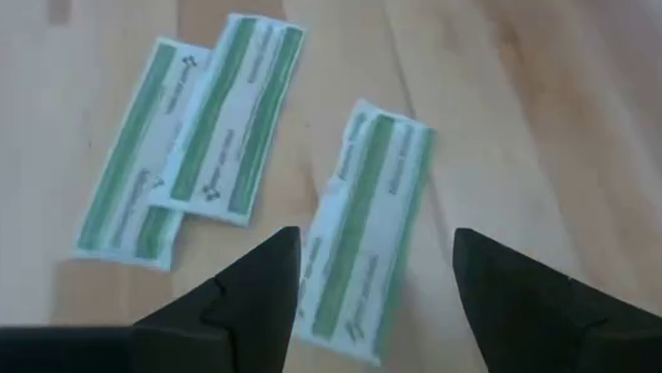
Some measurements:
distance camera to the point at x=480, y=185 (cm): 15.1
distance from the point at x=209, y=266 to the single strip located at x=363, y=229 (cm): 5.5
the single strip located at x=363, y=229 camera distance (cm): 14.4
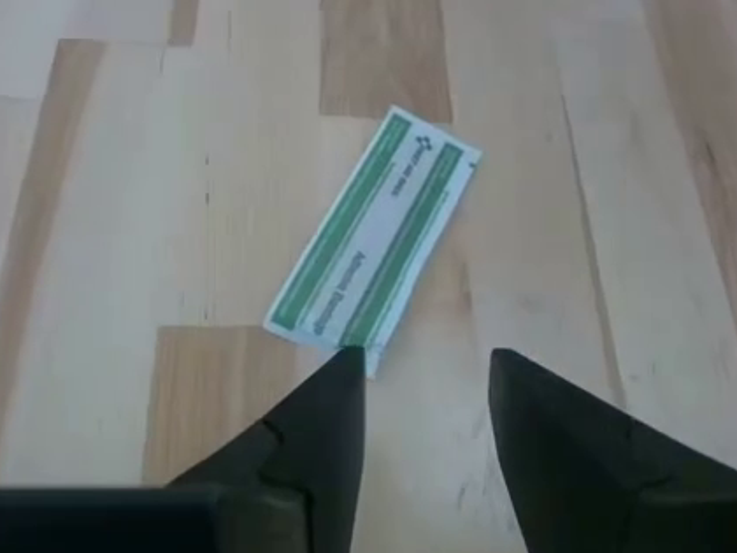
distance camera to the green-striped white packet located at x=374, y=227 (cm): 17.9
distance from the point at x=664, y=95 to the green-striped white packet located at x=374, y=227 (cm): 13.0
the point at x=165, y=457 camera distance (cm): 14.7
